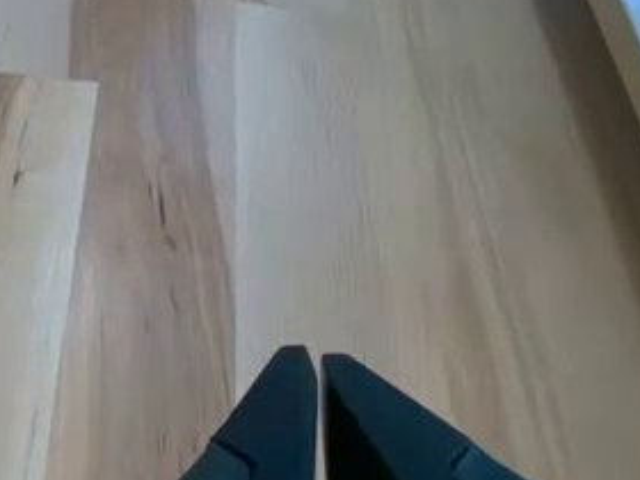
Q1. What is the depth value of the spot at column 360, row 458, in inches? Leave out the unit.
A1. 3.1

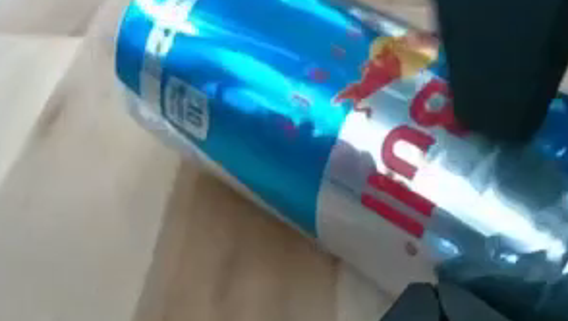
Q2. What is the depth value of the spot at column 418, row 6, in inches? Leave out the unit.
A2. 9.4

